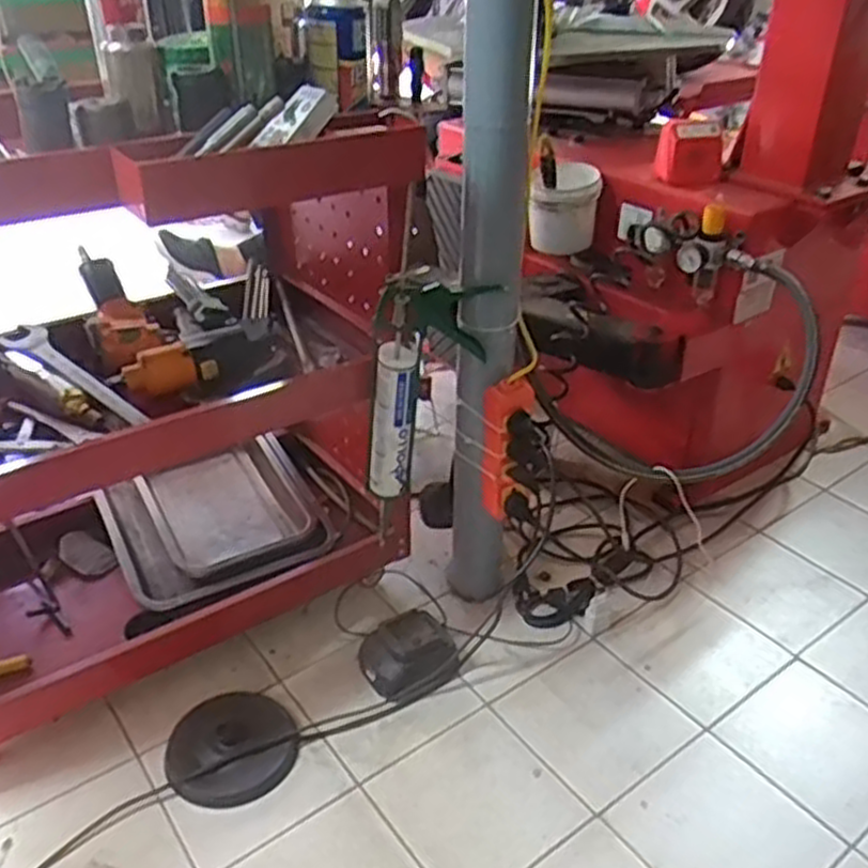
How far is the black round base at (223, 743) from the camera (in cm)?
103.5
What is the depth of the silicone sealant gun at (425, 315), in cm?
110.3
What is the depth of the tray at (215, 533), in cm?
125.1
